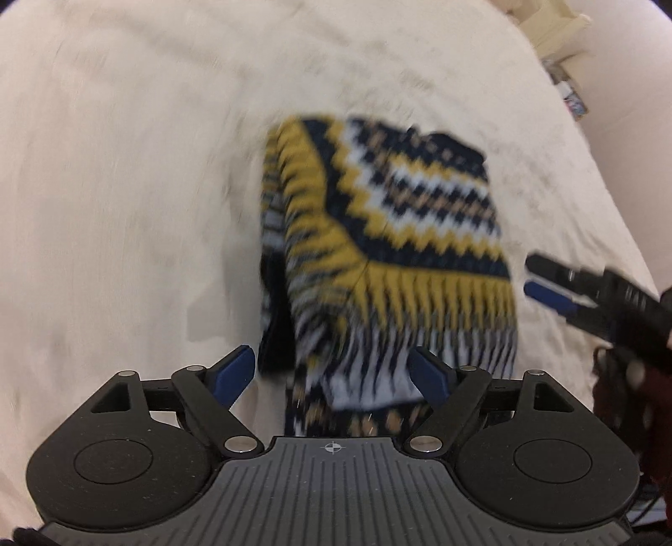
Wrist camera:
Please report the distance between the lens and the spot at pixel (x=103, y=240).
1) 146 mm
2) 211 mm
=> 1
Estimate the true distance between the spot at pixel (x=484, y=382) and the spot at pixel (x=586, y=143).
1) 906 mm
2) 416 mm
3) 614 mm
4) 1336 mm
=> 4
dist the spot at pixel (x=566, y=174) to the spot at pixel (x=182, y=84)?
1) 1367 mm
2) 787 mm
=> 2
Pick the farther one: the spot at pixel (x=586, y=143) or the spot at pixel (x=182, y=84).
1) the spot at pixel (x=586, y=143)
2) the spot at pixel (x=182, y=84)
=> 1
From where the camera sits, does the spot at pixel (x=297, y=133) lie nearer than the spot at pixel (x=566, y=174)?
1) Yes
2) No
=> 1
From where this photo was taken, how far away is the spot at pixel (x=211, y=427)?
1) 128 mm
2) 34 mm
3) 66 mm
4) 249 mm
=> 3
